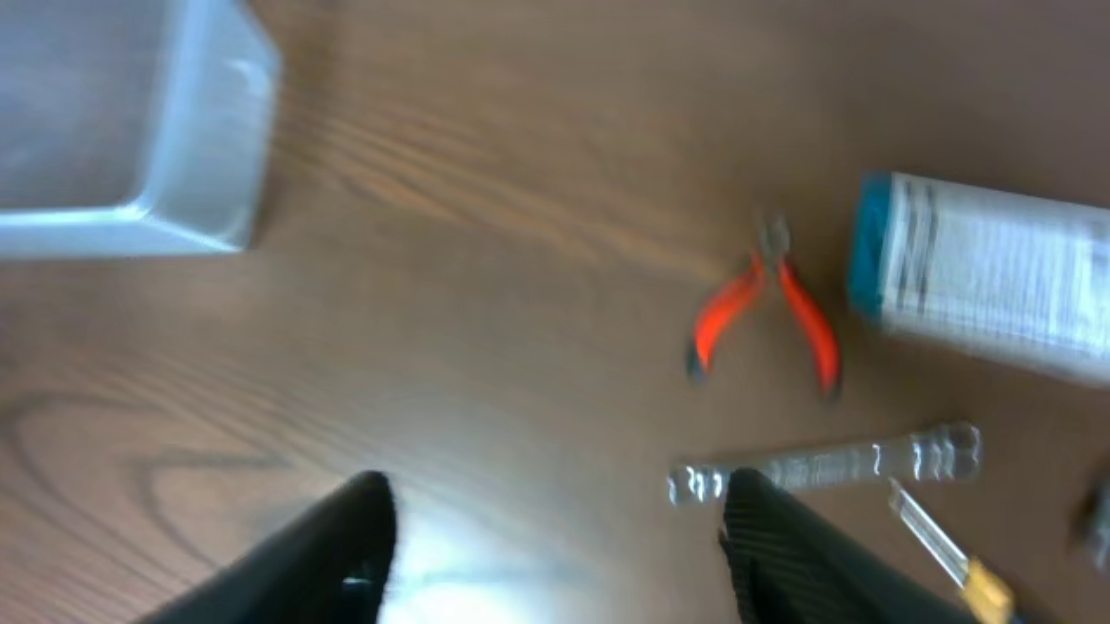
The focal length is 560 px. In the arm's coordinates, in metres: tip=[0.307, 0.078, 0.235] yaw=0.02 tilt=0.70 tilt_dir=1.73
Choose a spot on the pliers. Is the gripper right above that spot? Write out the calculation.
Pliers: pixel (737, 293)
Going straight down, the gripper lands at: (598, 477)
Gap right in the picture ≈ 0.086 m
Gap up in the picture ≈ 0.108 m
Picture right, in the arm's axes = (cos(yaw), sin(yaw)) = (cos(0.02), sin(0.02)) = (1.000, 0.020)
Picture up, in the arm's axes = (-sin(yaw), cos(yaw)) = (-0.020, 1.000)
Move = gap right × picture right + gap up × picture up = 0.086 × (1.000, 0.020) + 0.108 × (-0.020, 1.000) = (0.084, 0.110) m
Target = tip + move = (0.307, 0.078) + (0.084, 0.110) = (0.391, 0.188) m
Length of the move = √(0.084² + 0.110²) = 0.138 m
Lined up (within 0.02 m)? 0.138 ≥ 0.02, so no
